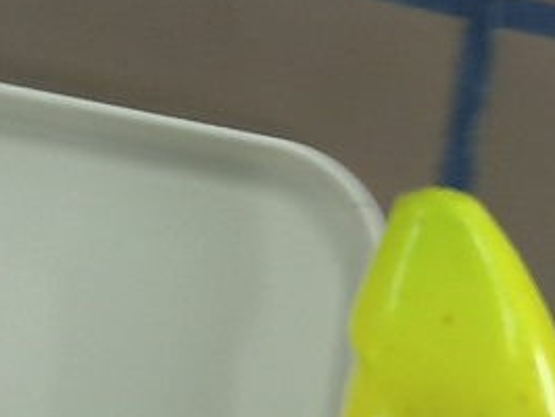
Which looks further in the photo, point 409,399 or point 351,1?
point 351,1

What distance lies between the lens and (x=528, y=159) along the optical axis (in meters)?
0.270

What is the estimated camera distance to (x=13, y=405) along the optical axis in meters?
0.270

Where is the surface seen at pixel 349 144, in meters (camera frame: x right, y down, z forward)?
(0.020, -0.018, 0.273)

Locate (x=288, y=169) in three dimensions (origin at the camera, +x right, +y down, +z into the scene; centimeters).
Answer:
(0.3, -1.1, 26.6)

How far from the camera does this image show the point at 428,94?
273mm

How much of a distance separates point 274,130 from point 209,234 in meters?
0.034

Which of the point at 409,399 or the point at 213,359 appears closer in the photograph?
the point at 409,399

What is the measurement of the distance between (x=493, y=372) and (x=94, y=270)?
0.154 meters

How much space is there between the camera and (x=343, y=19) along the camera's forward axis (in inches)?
10.86

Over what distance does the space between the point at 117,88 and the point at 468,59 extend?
99 mm

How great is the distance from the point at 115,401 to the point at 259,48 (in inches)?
4.14

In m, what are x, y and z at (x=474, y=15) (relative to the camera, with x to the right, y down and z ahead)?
(0.056, -0.055, 0.274)

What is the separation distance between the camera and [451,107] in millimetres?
272

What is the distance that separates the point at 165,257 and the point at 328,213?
46 millimetres

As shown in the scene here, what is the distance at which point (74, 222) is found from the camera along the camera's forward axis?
273mm

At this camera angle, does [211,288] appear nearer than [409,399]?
No

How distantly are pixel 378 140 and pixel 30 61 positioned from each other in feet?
0.326

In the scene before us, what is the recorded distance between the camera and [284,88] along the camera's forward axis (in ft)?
0.903

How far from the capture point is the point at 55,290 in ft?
0.892

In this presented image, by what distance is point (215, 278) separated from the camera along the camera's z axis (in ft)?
0.884
